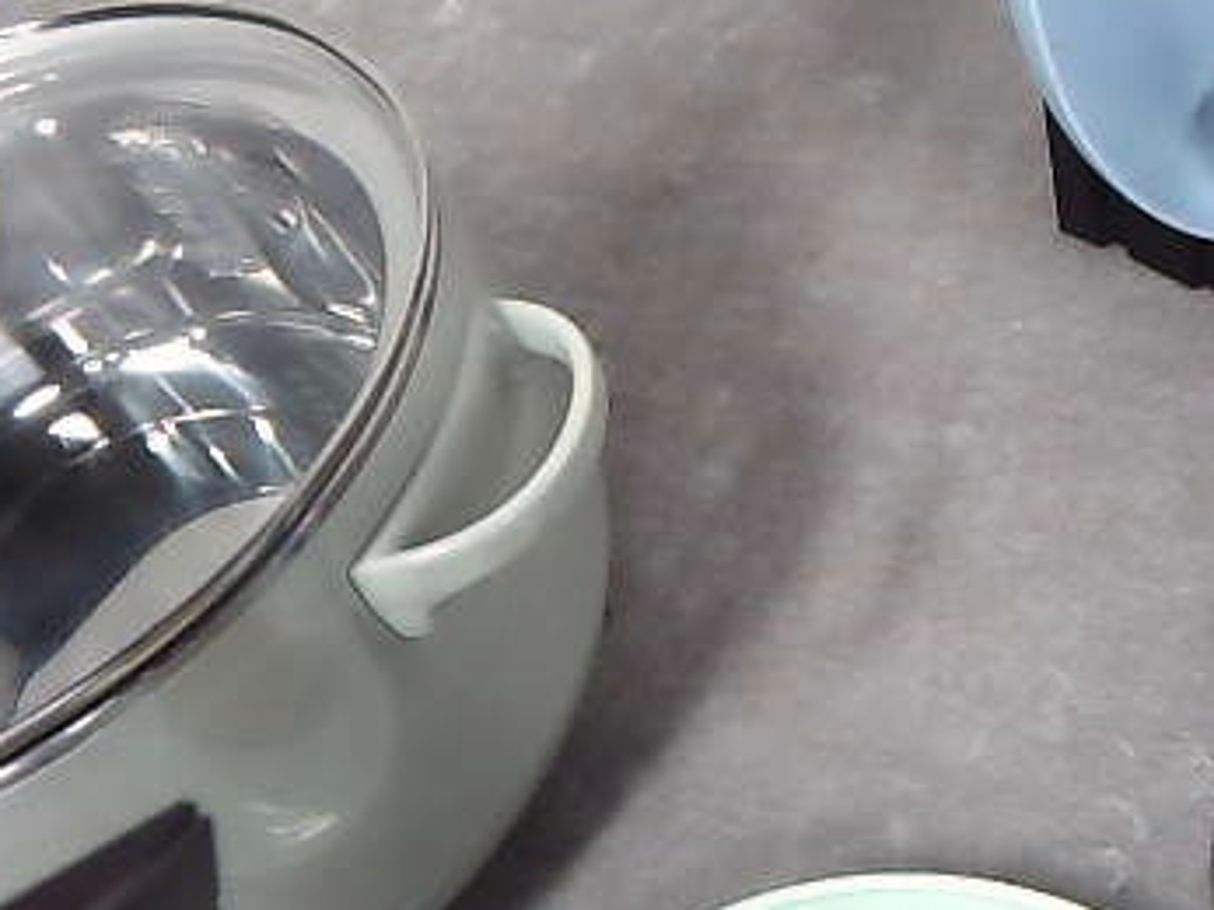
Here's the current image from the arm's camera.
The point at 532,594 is 72mm above the table.
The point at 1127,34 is 83mm above the table.
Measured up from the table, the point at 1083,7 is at 102mm.
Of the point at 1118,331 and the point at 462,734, the point at 1118,331 is lower.
